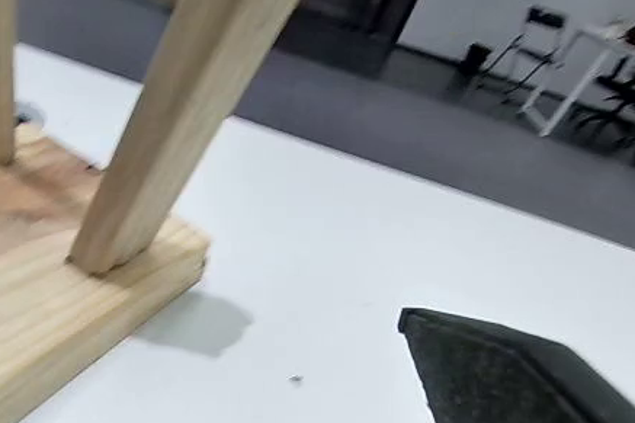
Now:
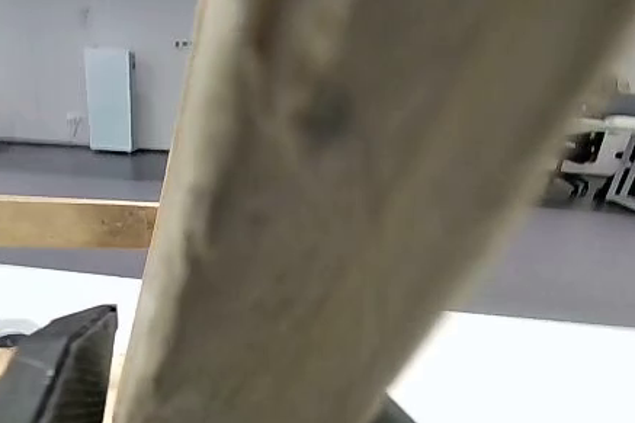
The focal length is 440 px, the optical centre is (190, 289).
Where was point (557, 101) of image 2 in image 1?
moved
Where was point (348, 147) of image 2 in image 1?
moved
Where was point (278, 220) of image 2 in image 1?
moved
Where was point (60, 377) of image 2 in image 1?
on the gripper
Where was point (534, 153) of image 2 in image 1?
moved
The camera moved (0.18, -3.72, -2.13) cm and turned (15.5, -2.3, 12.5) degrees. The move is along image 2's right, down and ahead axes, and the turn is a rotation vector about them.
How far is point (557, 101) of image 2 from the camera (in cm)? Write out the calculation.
Same point in image 1: it moved, so can't triangulate
Depth by eye ≈ 3.8 cm
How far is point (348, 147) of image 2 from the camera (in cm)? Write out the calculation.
Same point in image 1: it moved, so can't triangulate
Depth by eye ≈ 4.0 cm
